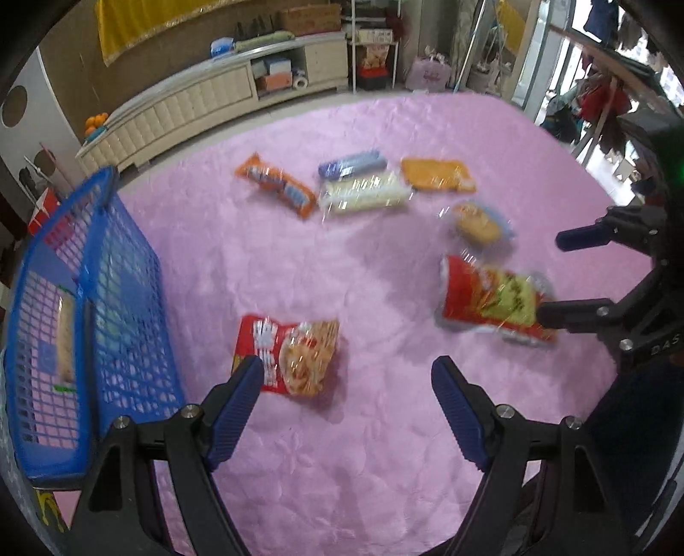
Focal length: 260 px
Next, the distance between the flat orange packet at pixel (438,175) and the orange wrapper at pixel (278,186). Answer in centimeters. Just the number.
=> 18.9
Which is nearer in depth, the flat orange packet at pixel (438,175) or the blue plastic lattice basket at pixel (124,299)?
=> blue plastic lattice basket
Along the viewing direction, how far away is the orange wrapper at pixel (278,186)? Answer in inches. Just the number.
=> 10.2
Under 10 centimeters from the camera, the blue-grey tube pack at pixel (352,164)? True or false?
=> false
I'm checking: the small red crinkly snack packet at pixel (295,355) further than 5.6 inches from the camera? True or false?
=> true
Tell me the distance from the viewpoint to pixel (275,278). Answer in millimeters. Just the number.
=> 231
